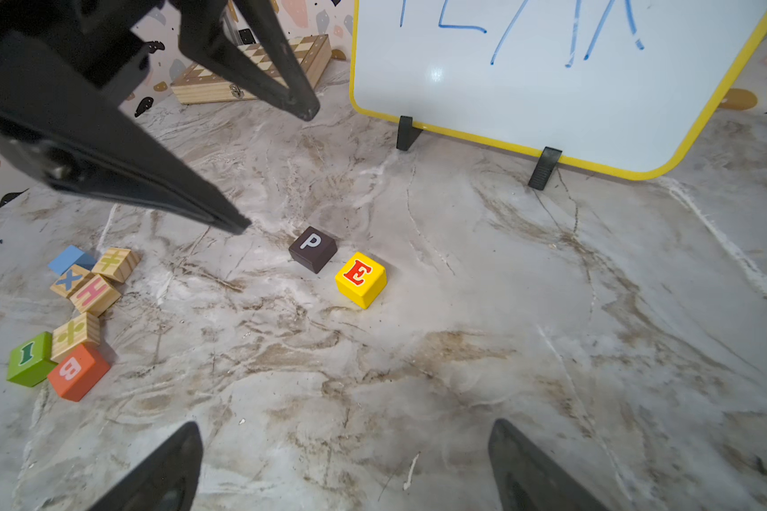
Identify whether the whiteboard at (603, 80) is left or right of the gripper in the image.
right
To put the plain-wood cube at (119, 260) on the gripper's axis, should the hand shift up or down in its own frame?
down
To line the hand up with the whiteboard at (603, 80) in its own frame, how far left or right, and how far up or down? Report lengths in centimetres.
18.5 to the right / 10.3 up
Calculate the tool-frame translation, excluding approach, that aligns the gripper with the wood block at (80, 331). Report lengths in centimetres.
22.3 to the left / 6.9 down
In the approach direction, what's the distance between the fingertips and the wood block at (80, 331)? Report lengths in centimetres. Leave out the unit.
13.5
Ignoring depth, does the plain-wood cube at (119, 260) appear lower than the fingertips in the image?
nope
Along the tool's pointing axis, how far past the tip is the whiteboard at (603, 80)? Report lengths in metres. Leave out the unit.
0.189
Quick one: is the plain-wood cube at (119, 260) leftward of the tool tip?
yep
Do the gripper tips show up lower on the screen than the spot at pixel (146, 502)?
nope
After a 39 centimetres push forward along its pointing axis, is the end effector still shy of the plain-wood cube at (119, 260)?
nope
